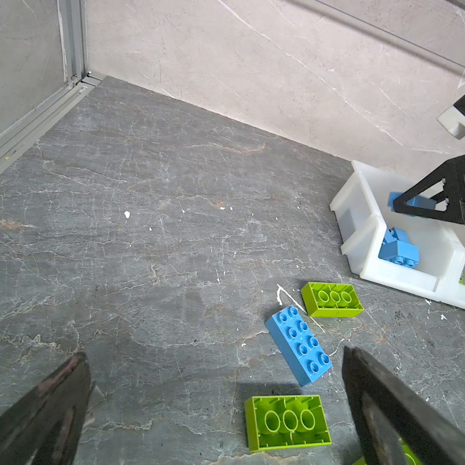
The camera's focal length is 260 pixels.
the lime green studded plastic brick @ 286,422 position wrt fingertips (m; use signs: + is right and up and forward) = [0.055, -0.142, 0.057]
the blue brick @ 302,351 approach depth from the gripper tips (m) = 0.109
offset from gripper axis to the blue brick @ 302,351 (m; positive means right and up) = [0.082, -0.130]
